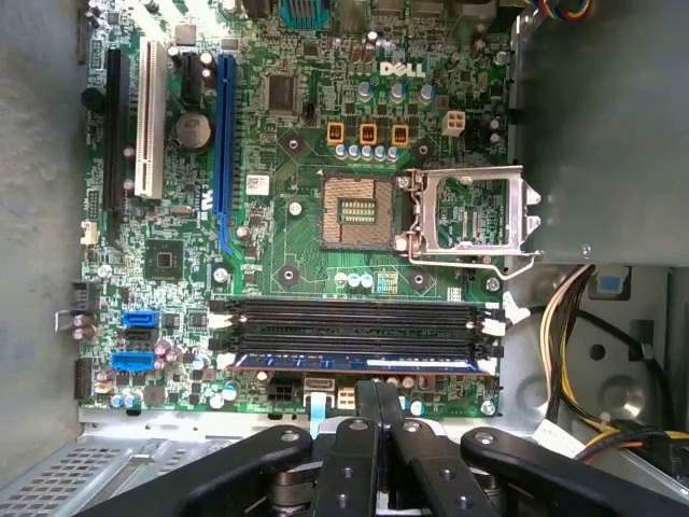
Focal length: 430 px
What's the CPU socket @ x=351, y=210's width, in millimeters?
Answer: 40 mm.
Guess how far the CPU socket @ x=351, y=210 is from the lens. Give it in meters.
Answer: 0.245 m.
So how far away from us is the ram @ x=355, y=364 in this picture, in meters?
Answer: 0.228 m.
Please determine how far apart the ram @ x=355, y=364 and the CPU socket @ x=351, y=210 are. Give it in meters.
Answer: 0.086 m.
